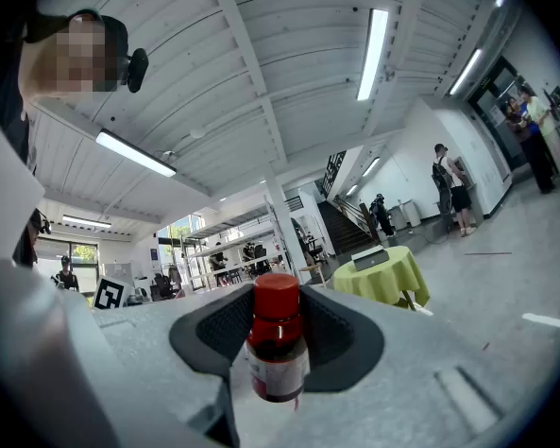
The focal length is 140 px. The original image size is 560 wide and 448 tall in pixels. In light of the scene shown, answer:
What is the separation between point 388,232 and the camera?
3469 mm

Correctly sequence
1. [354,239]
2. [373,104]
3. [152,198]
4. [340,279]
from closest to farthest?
[340,279], [373,104], [152,198], [354,239]

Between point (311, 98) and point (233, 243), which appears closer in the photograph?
point (311, 98)

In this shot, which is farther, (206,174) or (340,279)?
(206,174)

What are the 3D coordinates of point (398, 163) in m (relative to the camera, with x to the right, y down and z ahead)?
(3.392, -1.699, 3.194)

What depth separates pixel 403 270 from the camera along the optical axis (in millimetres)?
680

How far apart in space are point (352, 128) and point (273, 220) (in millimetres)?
2578

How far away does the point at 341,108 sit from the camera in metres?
1.895

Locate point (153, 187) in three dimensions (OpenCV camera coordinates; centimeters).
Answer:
(-249.4, -68.4, 220.9)

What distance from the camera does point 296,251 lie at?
257.5 cm

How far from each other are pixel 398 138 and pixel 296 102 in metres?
3.196

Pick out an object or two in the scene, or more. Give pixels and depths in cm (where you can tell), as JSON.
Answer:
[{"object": "small bottle", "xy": [276, 346]}, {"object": "box", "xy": [368, 255], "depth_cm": 93.5}]

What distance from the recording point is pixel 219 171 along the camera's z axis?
2.636m

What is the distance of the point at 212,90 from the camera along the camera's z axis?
113.0 cm

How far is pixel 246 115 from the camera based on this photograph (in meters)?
1.642

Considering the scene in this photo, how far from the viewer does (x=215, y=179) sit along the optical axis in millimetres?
2817

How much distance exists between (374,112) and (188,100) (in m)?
3.071

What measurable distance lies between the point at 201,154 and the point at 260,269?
11.228ft
